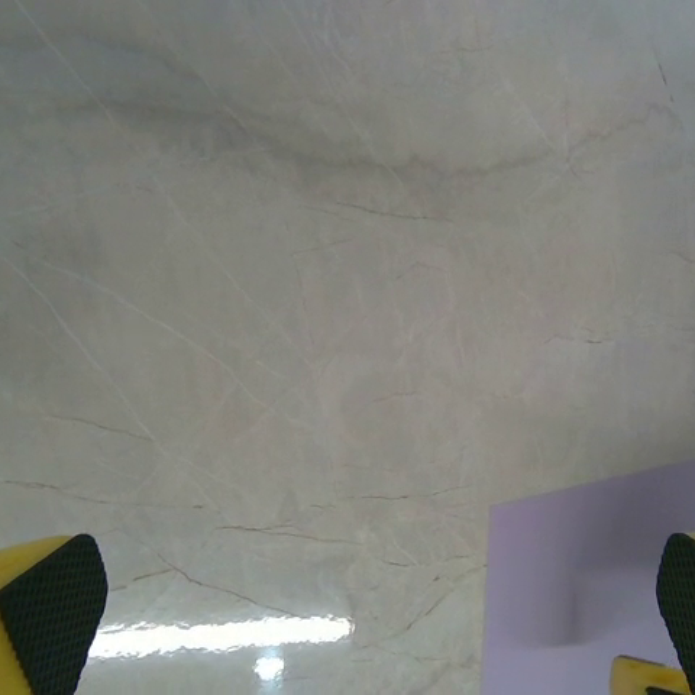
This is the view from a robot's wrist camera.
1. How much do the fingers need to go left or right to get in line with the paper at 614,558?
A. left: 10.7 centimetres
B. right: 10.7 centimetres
B.
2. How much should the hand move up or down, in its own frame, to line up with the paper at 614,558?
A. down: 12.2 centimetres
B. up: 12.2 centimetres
A.
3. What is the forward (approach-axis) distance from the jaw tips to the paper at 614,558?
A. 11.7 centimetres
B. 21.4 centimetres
A.
